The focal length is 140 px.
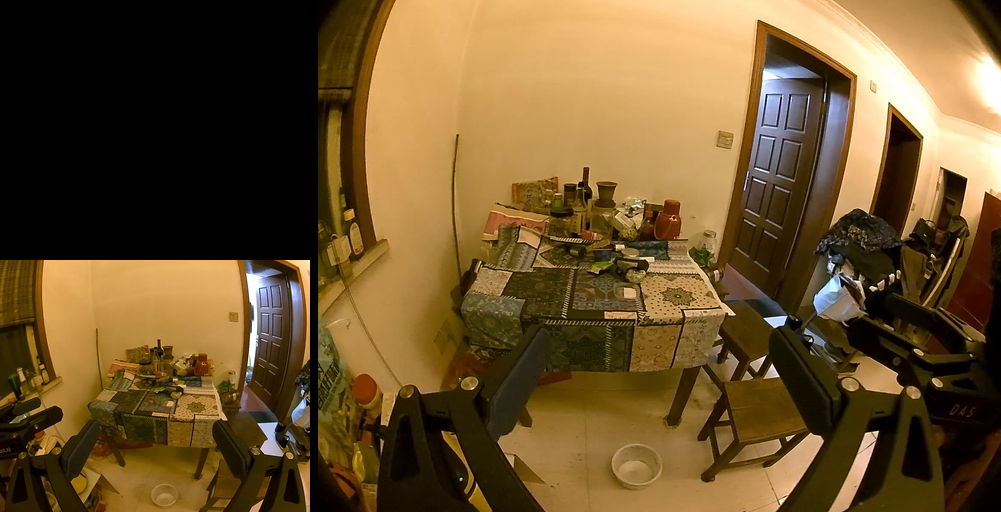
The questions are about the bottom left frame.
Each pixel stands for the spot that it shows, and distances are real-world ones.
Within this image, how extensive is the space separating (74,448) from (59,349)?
3.911ft

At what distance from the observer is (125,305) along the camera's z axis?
1.150 metres

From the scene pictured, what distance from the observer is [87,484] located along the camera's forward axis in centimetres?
59.1

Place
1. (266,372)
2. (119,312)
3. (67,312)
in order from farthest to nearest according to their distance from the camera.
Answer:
(266,372) > (119,312) > (67,312)

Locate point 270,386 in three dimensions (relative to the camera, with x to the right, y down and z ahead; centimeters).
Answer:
(165.7, 1.1, 147.8)

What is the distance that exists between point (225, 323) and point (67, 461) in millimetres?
1296

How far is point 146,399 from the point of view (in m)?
0.810

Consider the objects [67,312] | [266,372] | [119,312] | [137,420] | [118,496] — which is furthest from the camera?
[266,372]

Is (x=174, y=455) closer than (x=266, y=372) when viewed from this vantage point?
Yes

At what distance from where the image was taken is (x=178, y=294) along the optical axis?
1.001 m

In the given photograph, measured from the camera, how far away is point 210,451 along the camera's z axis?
46.35 inches

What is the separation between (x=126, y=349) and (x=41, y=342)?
2.690 feet

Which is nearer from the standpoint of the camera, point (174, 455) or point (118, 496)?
point (118, 496)

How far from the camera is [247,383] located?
2158 mm

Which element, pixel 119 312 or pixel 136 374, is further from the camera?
pixel 119 312

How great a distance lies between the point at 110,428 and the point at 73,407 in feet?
1.962

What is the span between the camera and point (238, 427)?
33.21 inches

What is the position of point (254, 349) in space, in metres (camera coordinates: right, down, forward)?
(1.735, -0.634, 1.924)

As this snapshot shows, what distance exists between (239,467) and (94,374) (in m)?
1.543

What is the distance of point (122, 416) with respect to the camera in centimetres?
72.3

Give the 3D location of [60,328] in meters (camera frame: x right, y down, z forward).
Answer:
(-0.796, -0.475, 0.904)

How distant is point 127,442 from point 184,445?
2.416ft

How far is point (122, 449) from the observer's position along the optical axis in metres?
1.302
